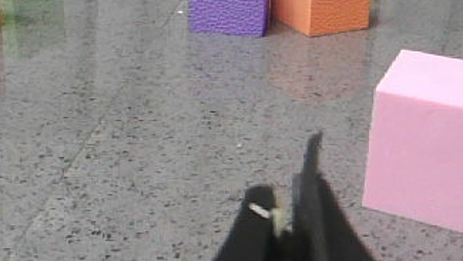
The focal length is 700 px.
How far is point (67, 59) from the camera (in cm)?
48.4
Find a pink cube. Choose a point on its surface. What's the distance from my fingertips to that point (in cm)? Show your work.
Where the fingertips would meet: at (294, 237), depth: about 11.7 cm
Pink cube: at (446, 114), depth: about 29.6 cm
Ahead = object depth - fingertip depth = 29.6 - 11.7 = 17.9 cm
Right of the fingertips: about 6.9 cm
Down from the fingertips: about -0.2 cm
Straight-line distance = sqrt(ahead^2 + right^2 + down^2) = sqrt(17.9^2 + 6.9^2 + (-0.2)^2) = 19.2 cm
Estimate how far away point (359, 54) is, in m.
0.52
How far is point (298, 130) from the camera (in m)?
0.40
